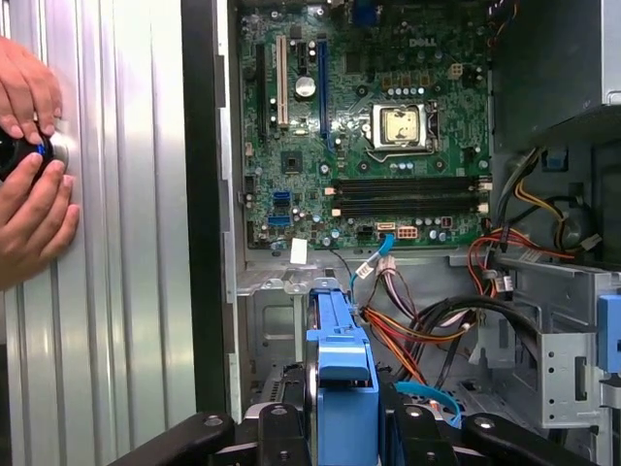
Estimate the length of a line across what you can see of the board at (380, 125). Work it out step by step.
Physical size ≈ 24.6 cm
Endpoints: (243, 129), (487, 123)
Apparent size = √((487 − 243)² + (129 − 123)²) = 244 px
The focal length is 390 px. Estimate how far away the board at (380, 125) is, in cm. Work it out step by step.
Depth = focal length × physical size ÷ apparent size = 390 × 24.6 ÷ 244 = 39.3 cm
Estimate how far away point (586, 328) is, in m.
0.25
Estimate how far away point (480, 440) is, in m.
0.10
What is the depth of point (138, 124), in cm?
40.6
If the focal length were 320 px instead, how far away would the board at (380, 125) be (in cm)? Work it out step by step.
Depth = focal length × physical size ÷ apparent size = 320 × 24.6 ÷ 244 = 32.3 cm
